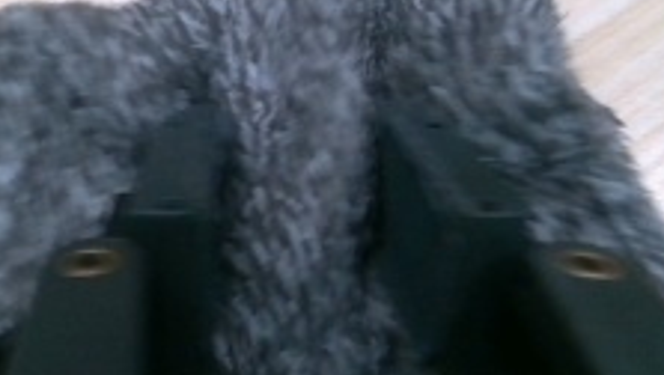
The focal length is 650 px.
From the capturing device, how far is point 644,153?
130 mm

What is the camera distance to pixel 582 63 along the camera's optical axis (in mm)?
132

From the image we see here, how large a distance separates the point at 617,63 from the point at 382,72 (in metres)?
0.06

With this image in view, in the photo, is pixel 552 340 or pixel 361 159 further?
pixel 361 159

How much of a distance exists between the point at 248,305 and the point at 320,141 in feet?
0.09

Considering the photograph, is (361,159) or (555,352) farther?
(361,159)

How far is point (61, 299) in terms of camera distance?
64mm

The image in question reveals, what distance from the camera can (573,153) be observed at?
0.10m

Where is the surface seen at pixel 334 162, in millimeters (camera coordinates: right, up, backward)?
(0, 4, -98)

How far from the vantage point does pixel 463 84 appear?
109 millimetres

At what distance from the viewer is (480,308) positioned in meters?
0.08

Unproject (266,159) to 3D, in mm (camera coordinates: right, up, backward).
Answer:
(-10, 4, -96)

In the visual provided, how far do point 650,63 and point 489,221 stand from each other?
8.1 cm

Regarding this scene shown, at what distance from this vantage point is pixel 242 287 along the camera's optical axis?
0.09 m

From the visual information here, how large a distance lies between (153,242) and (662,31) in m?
0.12

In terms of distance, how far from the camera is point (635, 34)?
14.0cm
